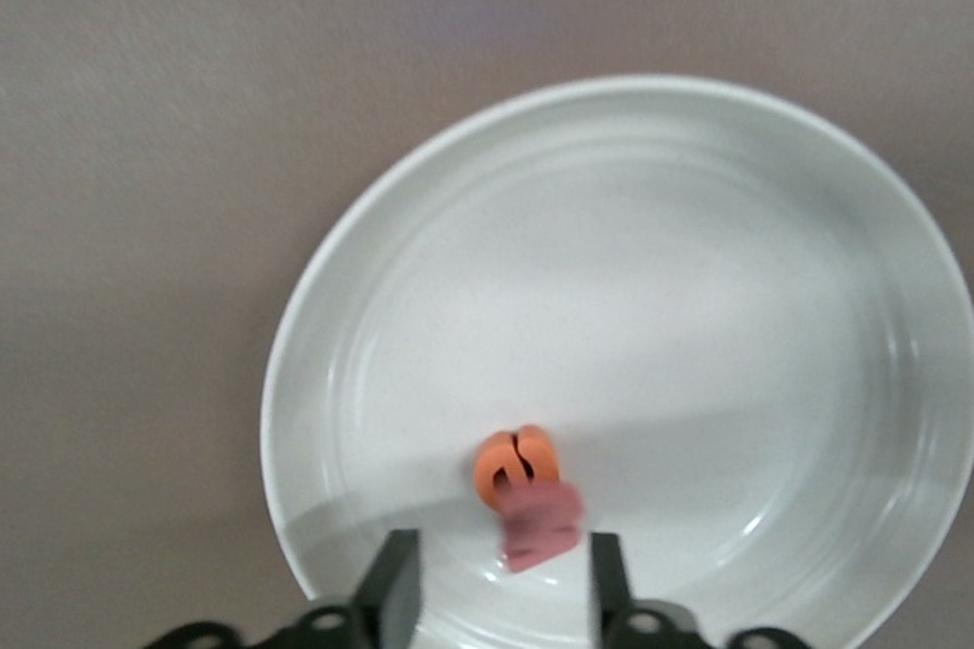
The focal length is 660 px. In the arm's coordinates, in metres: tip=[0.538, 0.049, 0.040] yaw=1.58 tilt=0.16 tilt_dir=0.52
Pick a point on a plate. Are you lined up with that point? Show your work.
Plate: at (662, 268)
Where the gripper would land: (504, 506)
Error right in the image ≈ 0.046 m
Error up in the image ≈ 0.069 m
Image right, in the arm's axes = (cos(yaw), sin(yaw)) = (cos(1.58), sin(1.58)) = (-0.009, 1.000)
Image up, in the arm's axes = (-sin(yaw), cos(yaw)) = (-1.000, -0.009)
Move = error right * image right + error up * image up = 0.046 * (-0.009, 1.000) + 0.069 * (-1.000, -0.009) = (-0.069, 0.045) m
Target = tip + move = (0.538, 0.049) + (-0.069, 0.045) = (0.469, 0.094) m
Length of the move = sqrt((-0.069)^2 + 0.045^2) = 0.082 m
Lined up (within 0.02 m)? 0.082 >= 0.02, so no
